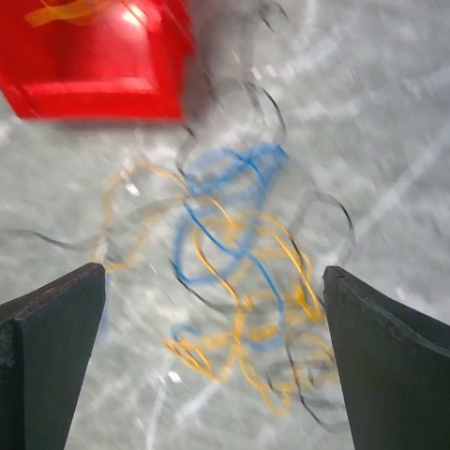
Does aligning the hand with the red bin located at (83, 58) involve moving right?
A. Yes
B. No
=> B
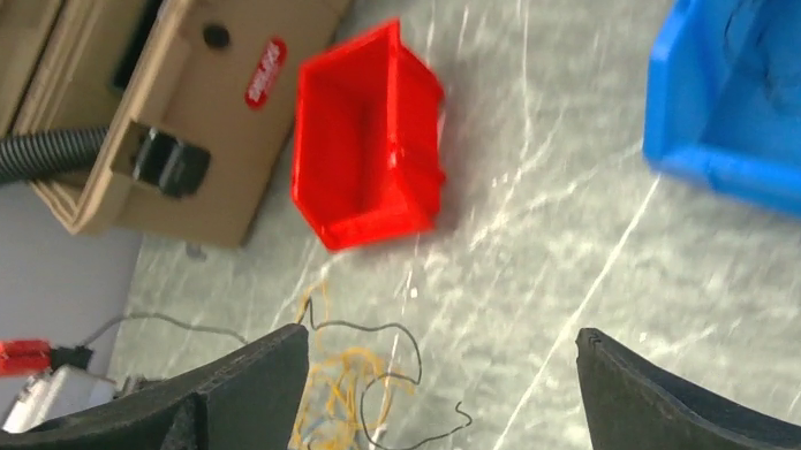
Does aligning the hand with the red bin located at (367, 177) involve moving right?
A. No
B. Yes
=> A
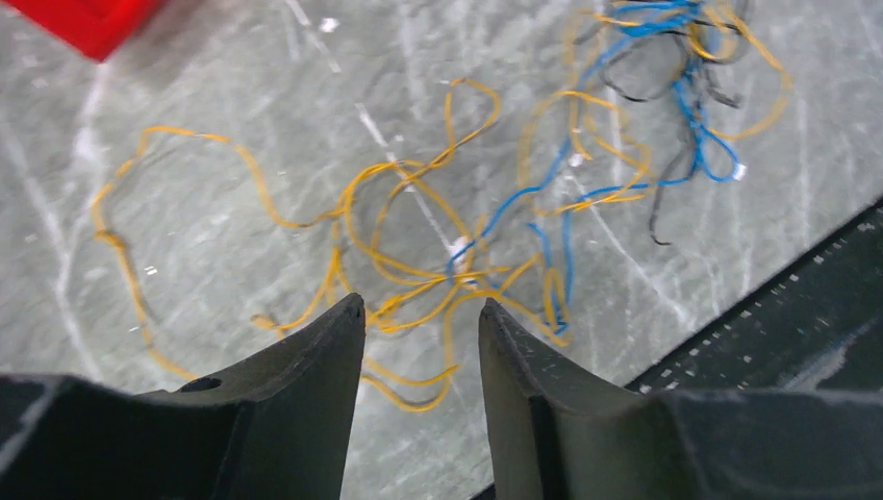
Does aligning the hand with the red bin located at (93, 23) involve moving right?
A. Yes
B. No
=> B
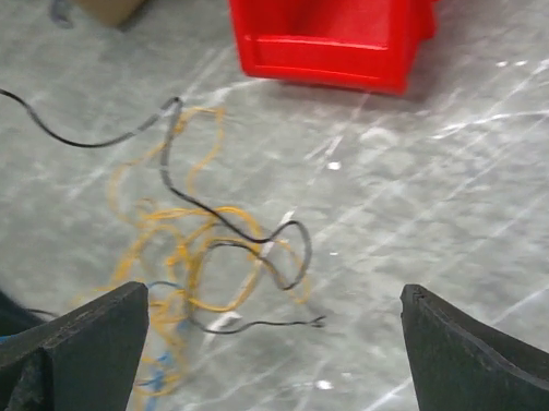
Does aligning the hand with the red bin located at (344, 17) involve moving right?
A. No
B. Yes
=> B
